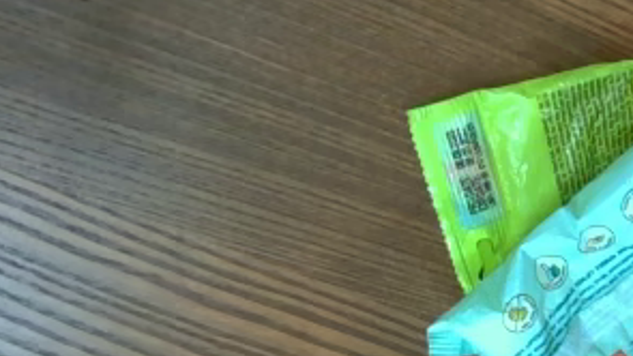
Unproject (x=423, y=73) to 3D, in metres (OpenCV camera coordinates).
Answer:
(0.037, -0.035, 0.236)

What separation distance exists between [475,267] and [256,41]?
0.345 feet

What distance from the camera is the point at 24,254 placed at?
9.92 inches

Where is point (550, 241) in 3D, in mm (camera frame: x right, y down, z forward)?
(75, 20, 215)

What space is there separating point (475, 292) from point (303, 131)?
0.258 feet

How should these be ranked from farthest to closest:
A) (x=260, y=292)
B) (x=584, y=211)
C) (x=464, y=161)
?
1. (x=260, y=292)
2. (x=464, y=161)
3. (x=584, y=211)

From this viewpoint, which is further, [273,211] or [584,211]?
[273,211]

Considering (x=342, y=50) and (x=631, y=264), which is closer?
(x=631, y=264)

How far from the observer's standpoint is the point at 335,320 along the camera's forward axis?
10.06 inches

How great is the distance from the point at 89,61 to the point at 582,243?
16.6cm

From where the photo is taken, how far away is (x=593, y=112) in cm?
22.2

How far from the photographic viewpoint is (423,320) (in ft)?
0.837

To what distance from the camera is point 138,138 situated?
243 millimetres

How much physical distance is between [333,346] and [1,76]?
139mm

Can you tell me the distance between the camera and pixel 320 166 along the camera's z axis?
0.243 metres

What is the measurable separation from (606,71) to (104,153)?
0.547ft

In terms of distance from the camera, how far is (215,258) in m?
0.251

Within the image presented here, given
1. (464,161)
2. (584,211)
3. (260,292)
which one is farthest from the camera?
(260,292)

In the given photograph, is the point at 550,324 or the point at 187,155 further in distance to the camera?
the point at 187,155

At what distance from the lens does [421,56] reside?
0.235m

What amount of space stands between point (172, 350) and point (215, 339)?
15mm

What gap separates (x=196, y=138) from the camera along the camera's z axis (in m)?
0.242

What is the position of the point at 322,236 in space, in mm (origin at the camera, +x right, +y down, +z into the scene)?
(3, 21, 249)
